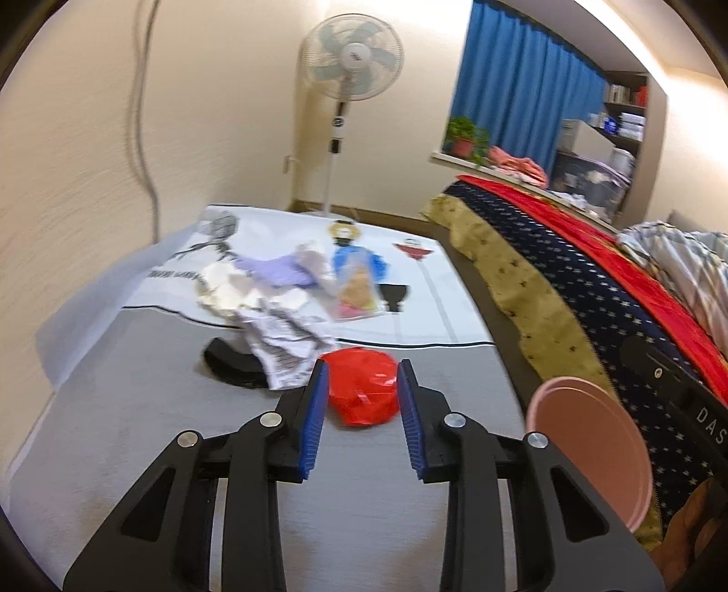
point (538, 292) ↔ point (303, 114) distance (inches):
54.3
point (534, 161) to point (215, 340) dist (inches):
106.0
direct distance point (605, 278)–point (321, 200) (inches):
56.7
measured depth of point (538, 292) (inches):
20.1
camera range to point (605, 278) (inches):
14.0
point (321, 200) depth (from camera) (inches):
60.0
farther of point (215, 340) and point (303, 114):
point (303, 114)
